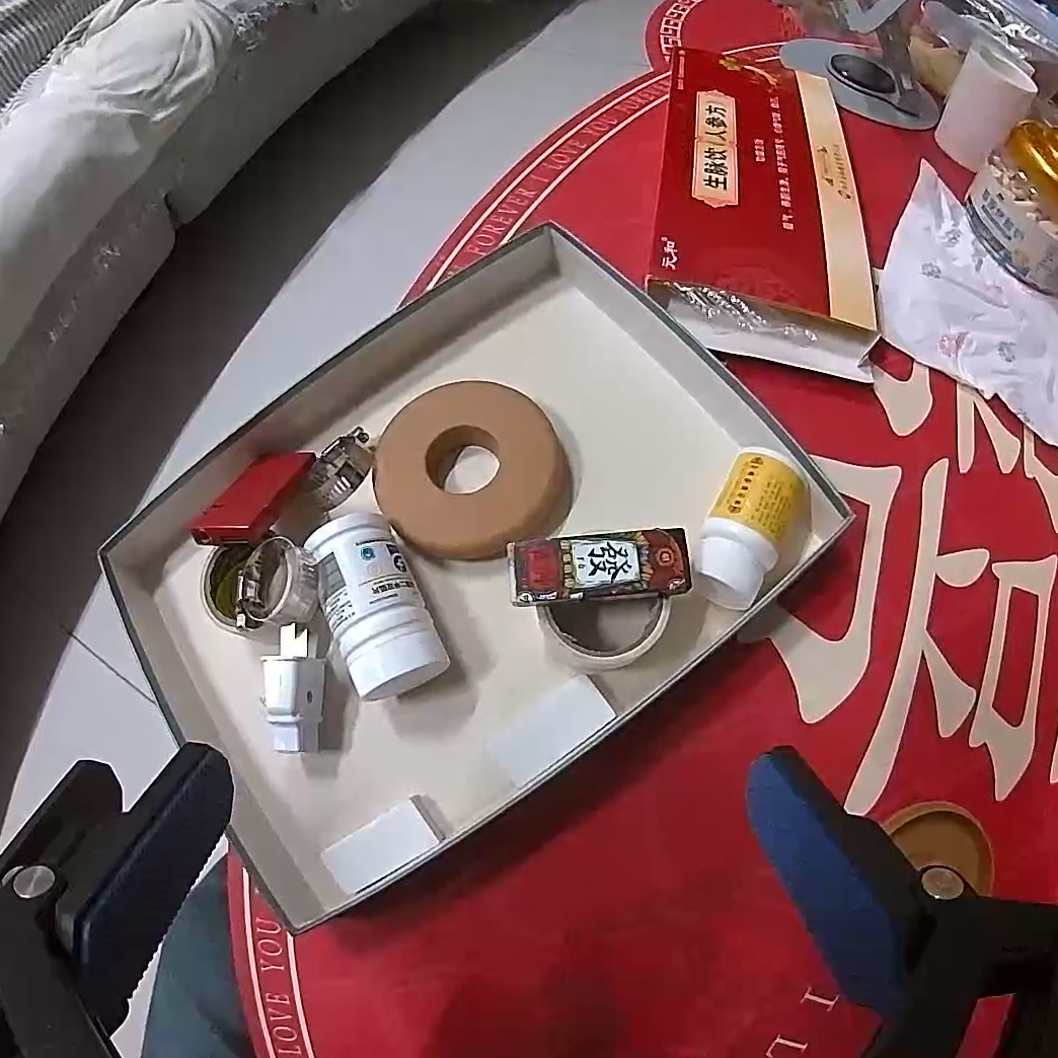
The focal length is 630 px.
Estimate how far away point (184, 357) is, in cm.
87.7
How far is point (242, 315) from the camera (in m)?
0.882
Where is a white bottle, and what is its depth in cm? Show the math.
Position in the image: (374, 607)
Endpoints: (326, 624), (417, 585)
Apparent span = √((417 − 326)² + (624 − 585)²) = 99 px
Actual span ≈ 3.9 cm
Distance = focal length × actual span ÷ apparent span = 630 × 3.9 ÷ 99 = 24.8 cm
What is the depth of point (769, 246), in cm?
27.6
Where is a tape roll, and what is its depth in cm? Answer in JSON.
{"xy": [643, 649], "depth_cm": 22.7}
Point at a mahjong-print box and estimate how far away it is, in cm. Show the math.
Position in the image: (599, 567)
Endpoints: (510, 576), (690, 560)
Apparent span = √((690 − 510)² + (576 − 560)²) = 181 px
Actual span ≈ 6.7 cm
Distance = focal length × actual span ÷ apparent span = 630 × 6.7 ÷ 181 = 23.3 cm
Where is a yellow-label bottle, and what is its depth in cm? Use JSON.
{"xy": [750, 509], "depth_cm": 22.9}
